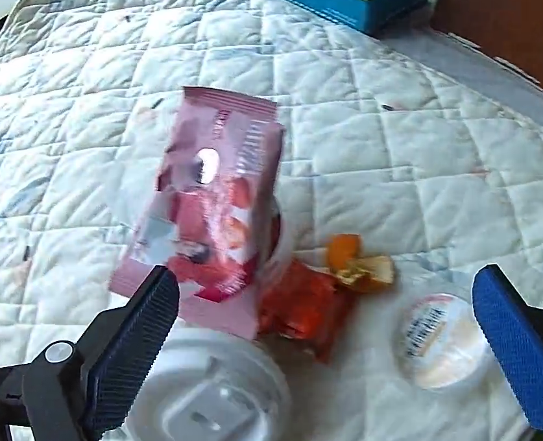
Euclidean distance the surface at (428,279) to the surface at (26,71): 49.1 cm
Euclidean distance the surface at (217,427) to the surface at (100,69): 37.6 cm
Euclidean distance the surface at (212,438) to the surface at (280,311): 8.1 cm
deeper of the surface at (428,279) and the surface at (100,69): The surface at (100,69)
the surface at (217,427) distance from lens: 18.1 cm
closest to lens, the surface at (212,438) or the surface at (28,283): The surface at (212,438)
